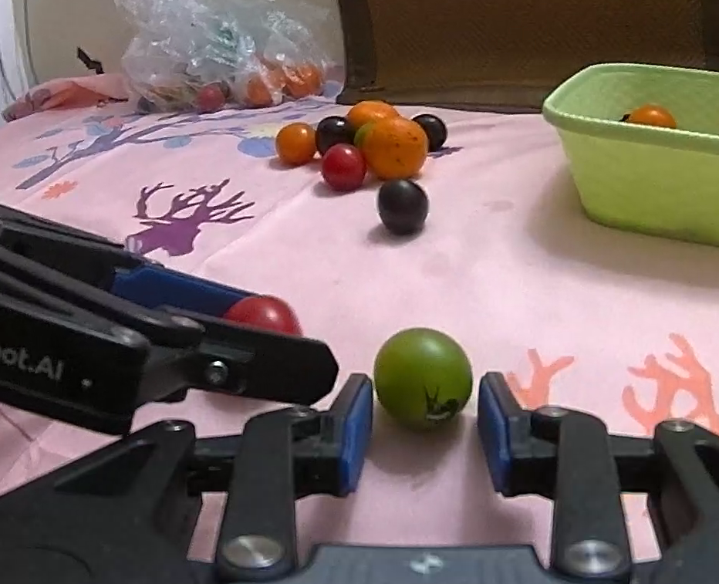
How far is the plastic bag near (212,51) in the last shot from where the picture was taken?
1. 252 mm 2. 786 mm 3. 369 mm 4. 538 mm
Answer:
4. 538 mm
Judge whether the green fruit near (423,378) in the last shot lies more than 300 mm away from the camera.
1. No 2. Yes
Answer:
1. No
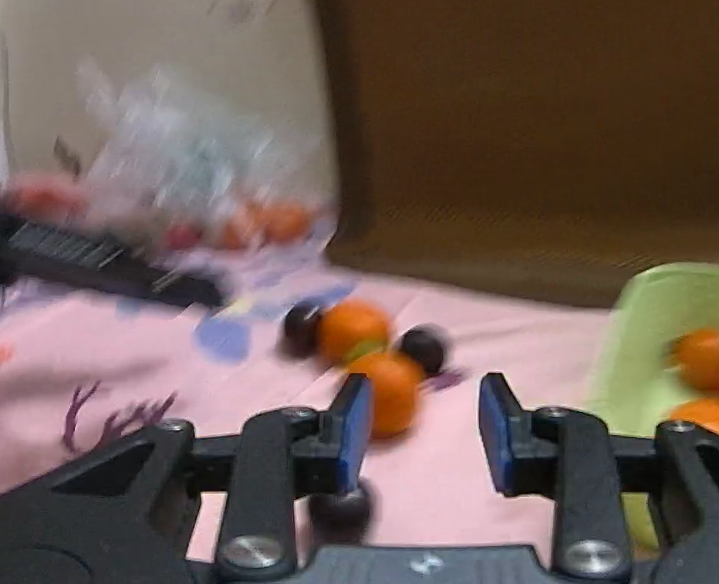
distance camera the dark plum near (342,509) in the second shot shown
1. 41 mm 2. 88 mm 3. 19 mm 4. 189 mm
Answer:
4. 189 mm
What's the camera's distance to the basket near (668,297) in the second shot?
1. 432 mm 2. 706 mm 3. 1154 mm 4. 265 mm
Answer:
4. 265 mm
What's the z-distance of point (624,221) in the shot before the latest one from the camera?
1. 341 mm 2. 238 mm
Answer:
2. 238 mm
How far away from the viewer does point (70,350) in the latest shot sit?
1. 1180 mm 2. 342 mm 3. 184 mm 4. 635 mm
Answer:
2. 342 mm
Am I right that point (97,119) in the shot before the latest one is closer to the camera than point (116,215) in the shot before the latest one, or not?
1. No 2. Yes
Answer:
1. No
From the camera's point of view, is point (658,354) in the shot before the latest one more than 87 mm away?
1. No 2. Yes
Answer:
2. Yes
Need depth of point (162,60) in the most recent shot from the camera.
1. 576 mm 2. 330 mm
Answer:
1. 576 mm
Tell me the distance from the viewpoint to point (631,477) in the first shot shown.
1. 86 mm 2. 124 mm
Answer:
1. 86 mm
